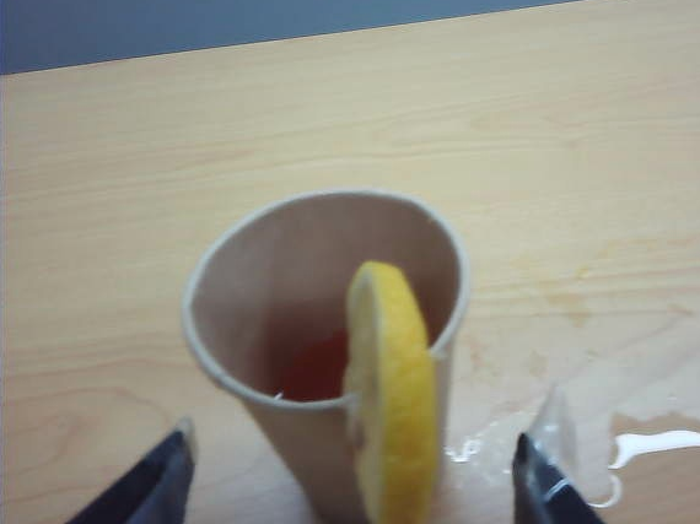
The approach-axis offset between the TCP and the paper cup at (263, 304) is 0.074 m.
The alignment correction needed for the lemon slice at (392, 395) in the tool frame is 0.008 m right and 0.015 m up.
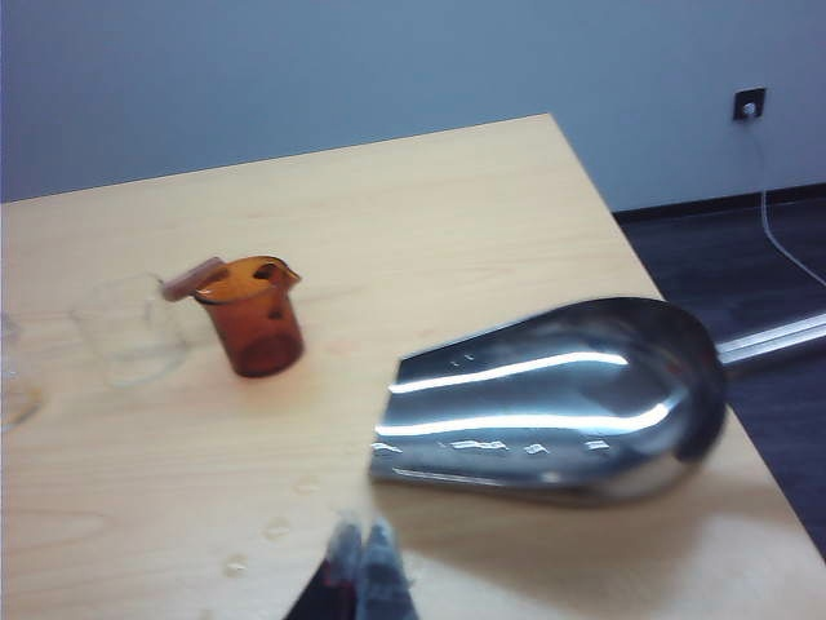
The approach-axis offset between the TCP and the shiny scoop is 0.166 m.
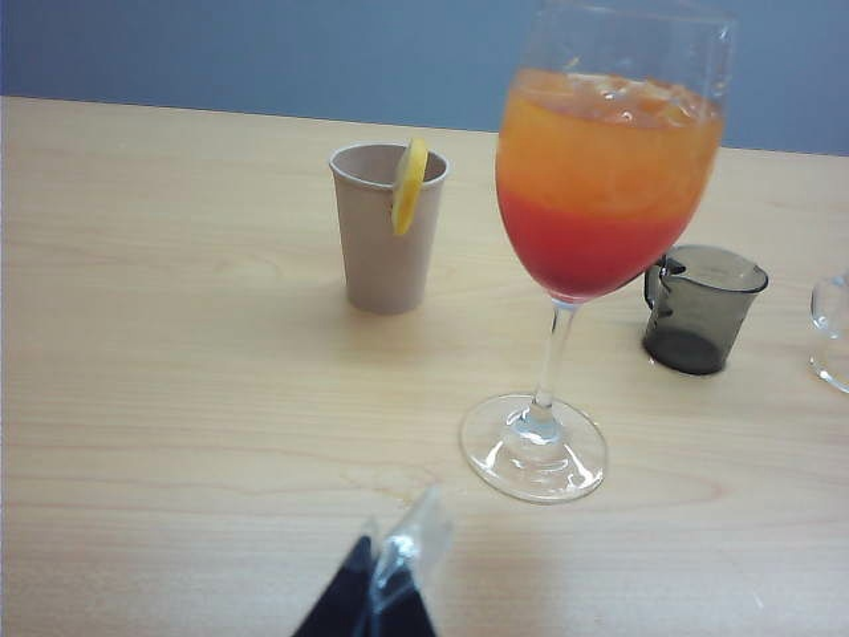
The approach-axis offset between the TCP and the lemon slice is 0.239 m.
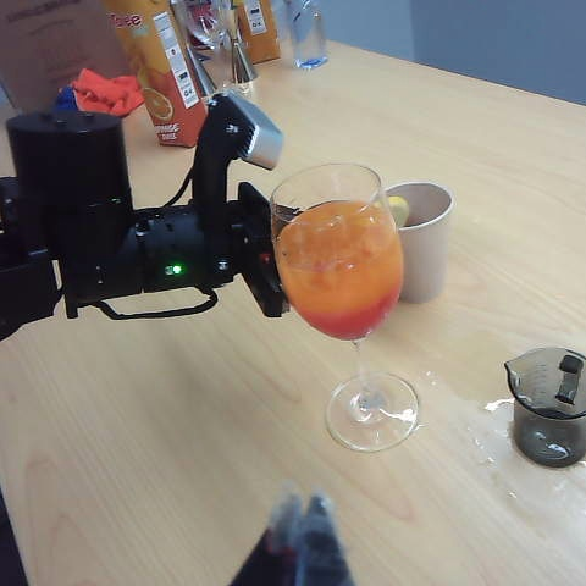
The approach-axis offset between the TCP and the goblet at (341, 261) is 0.193 m.
